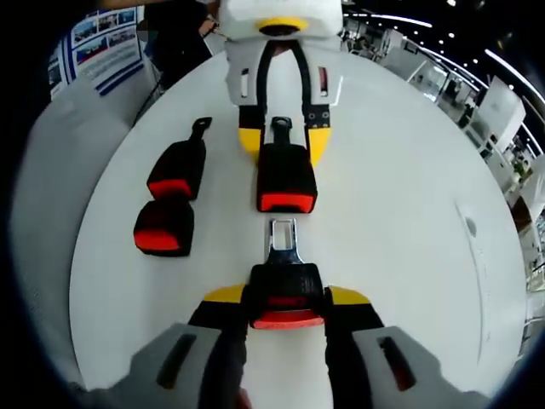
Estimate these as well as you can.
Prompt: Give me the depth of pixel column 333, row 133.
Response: 24 cm

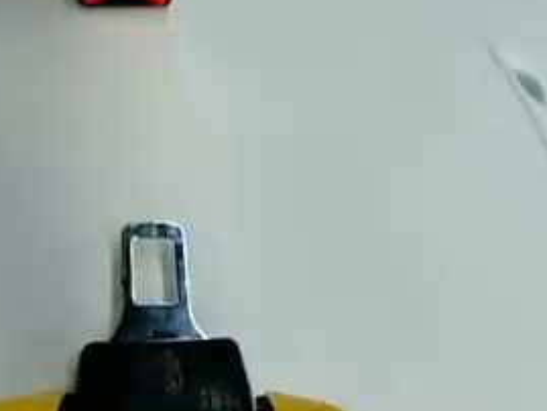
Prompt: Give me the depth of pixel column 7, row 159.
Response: 14 cm

